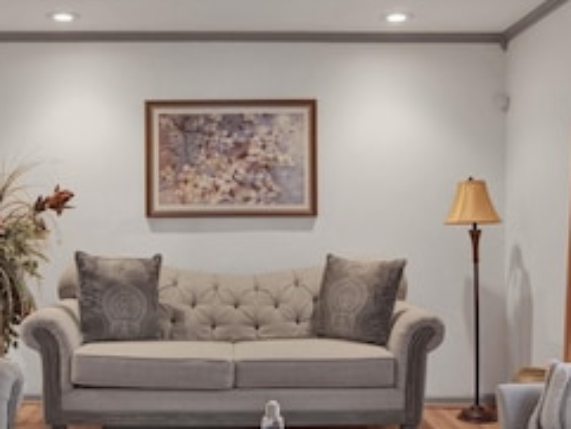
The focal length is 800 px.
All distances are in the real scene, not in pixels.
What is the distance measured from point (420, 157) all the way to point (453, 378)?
153 centimetres

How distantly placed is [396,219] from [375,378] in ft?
4.94

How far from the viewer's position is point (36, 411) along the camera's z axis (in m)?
5.07

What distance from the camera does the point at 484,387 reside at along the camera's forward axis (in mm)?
5510

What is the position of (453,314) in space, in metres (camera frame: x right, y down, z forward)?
(1.14, 0.69, 5.52)

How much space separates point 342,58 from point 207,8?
110 cm

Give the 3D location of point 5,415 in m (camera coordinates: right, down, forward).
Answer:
(-0.95, 0.68, 2.61)

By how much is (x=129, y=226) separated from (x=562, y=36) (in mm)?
2944

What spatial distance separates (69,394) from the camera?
13.8 ft

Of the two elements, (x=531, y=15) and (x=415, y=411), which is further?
(x=531, y=15)

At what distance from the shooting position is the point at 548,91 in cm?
487

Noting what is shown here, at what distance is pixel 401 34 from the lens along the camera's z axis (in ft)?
18.1

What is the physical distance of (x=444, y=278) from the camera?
5.52 metres

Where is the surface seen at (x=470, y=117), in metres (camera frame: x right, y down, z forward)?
(1.25, -0.66, 5.58)

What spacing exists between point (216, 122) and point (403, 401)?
2.27 m

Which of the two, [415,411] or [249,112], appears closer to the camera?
[415,411]

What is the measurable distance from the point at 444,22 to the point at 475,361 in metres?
2.24

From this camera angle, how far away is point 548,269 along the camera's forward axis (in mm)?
4862

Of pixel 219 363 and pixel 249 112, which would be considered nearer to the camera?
pixel 219 363

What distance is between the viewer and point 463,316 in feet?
18.1

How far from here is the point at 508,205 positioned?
554cm
